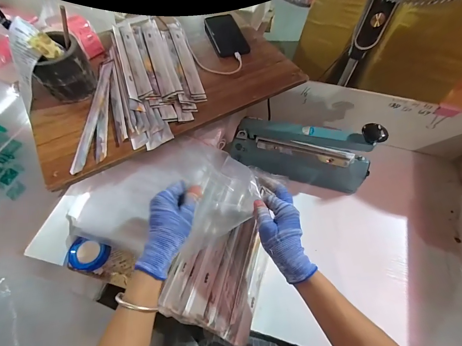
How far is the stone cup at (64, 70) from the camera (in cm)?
45.9
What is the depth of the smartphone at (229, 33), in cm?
58.8
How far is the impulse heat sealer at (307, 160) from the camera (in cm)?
51.4
